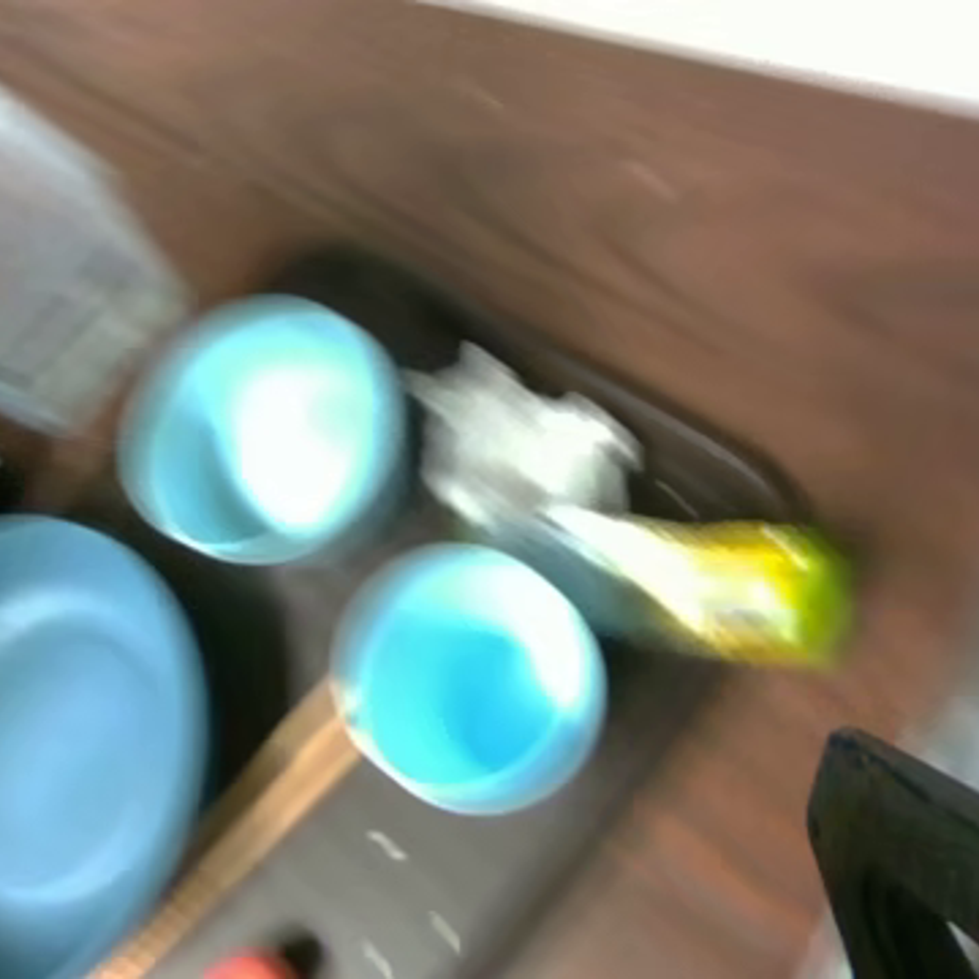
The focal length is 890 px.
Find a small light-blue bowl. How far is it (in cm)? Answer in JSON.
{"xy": [259, 436], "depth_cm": 43.8}
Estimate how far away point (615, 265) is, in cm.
41.3
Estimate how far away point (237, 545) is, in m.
0.406
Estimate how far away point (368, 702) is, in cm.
28.5
